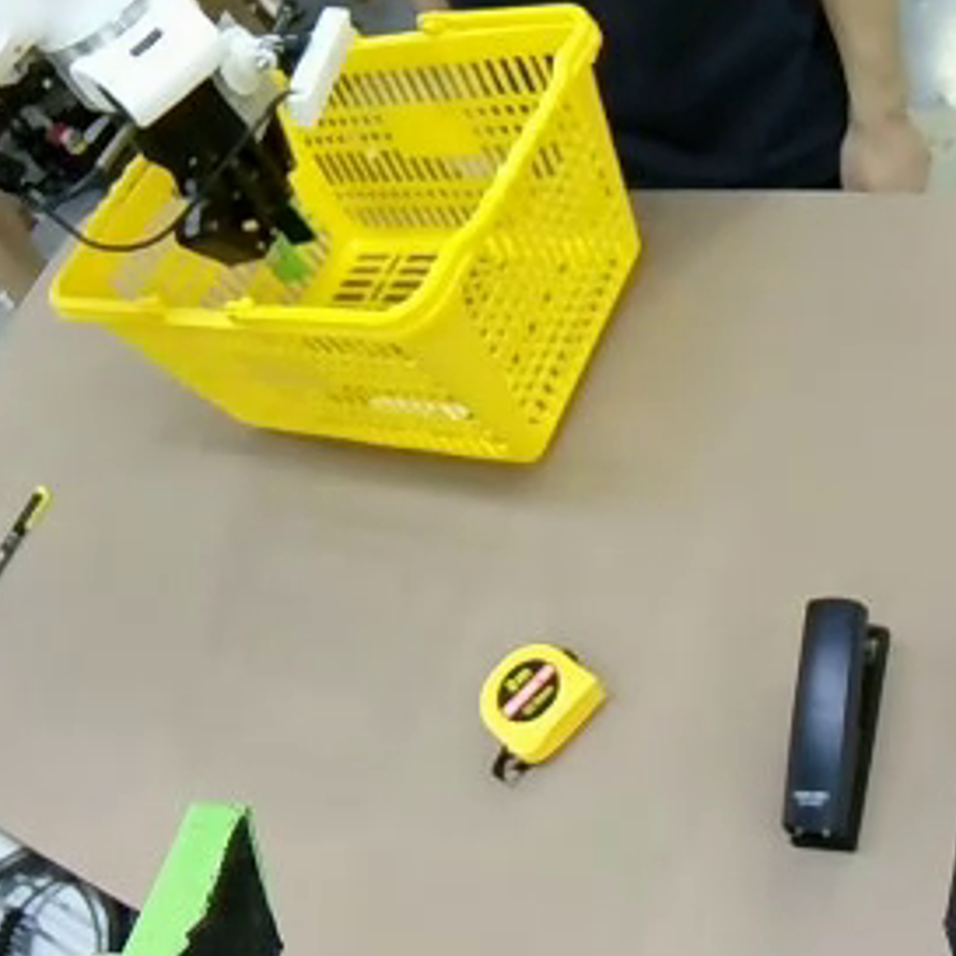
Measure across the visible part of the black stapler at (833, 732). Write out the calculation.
True span ≈ 11.6 cm
Opposite edges: (820, 845), (850, 601)
Apparent span = √((850 − 820)² + (845 − 601)²) = 246 px
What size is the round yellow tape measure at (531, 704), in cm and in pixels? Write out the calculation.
True span ≈ 6.0 cm
Opposite edges: (499, 740), (575, 658)
Apparent span = √((575 − 499)² + (740 − 658)²) = 112 px
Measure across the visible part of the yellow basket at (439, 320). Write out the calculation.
True span ≈ 27.3 cm
Opposite edges: (325, 434), (375, 38)
Apparent span = √((375 − 325)² + (434 − 38)²) = 399 px
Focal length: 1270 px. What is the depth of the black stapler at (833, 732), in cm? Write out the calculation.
Depth = focal length × true span ÷ apparent span = 1270 × 11.6 ÷ 246 = 59.9 cm
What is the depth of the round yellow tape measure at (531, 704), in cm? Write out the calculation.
Depth = focal length × true span ÷ apparent span = 1270 × 6.0 ÷ 112 = 68.0 cm
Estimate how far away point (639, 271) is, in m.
0.867
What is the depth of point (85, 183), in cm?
318.5
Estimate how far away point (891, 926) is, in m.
0.549
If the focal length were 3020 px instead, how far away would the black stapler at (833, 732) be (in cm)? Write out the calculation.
Depth = focal length × true span ÷ apparent span = 3020 × 11.6 ÷ 246 = 142.4 cm
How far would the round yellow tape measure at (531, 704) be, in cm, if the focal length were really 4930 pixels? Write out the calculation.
Depth = focal length × true span ÷ apparent span = 4930 × 6.0 ÷ 112 = 264.1 cm
